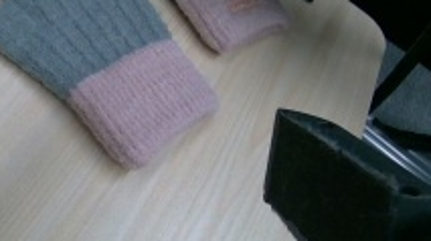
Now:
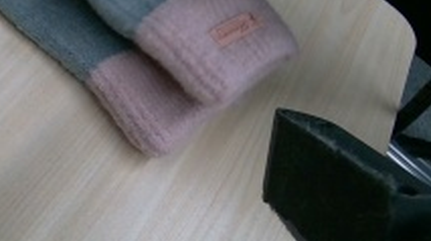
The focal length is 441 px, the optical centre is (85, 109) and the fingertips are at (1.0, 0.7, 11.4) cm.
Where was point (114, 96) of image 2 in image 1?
[93, 113]
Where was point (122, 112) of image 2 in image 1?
[101, 128]
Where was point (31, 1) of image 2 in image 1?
[13, 26]
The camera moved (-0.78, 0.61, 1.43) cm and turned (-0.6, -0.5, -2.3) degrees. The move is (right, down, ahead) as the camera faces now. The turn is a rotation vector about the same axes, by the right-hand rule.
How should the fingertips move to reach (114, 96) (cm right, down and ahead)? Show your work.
Match in image 1: (93, 113)
Lens distortion: small
Corrected for the turn = (93, 113) rotated by (0.6, 0.5, 2.3) degrees = (97, 109)
Shift in x = 97 − 114 = -17 px
Pixels from centre = 97 − 85 = 12 px
Depth = (focal length × move right − pixels from centre × move ahead) ÷ shift = (441 × (-0.78) − 12 × 1.43) ÷ (-17) = (-343.98 − 17.16) ÷ (-17) = -361.14 ÷ (-17) = 21.2 cm
Right of the camera = (x − centre x) × depth ÷ focal length = (114 − 85) × 21.2 ÷ 441 = 1.4 cm
Down from the camera = (y − centre y) × depth ÷ focal length = (96 − 109) × 21.2 ÷ 441 = -0.6 cm
Offset = (right, down, depth) − fingertips = (1.4, -0.6, 21.2) − (1.0, 0.7, 11.4) = (0.4, -1.3, 9.8) cm
Would the fingertips close on that exact spot? no
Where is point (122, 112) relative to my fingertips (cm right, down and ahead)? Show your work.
Match in image 1: (101, 128)
Lens distortion: small
Corrected for the turn = (101, 128) rotated by (0.6, 0.5, 2.3) degrees = (104, 124)
Shift in x = 104 − 122 = -18 px
Pixels from centre = 104 − 85 = 19 px
Depth = (focal length × move right − pixels from centre × move ahead) ÷ shift = (441 × (-0.78) − 19 × 1.43) ÷ (-18) = (-343.98 − 27.17) ÷ (-18) = -371.15 ÷ (-18) = 20.6 cm
Right of the camera = (x − centre x) × depth ÷ focal length = (122 − 85) × 20.6 ÷ 441 = 1.7 cm
Down from the camera = (y − centre y) × depth ÷ focal length = (112 − 109) × 20.6 ÷ 441 = 0.1 cm
Offset = (right, down, depth) − fingertips = (1.7, 0.1, 20.6) − (1.0, 0.7, 11.4) = (0.7, -0.6, 9.2) cm
Would the fingertips close on that exact spot? no
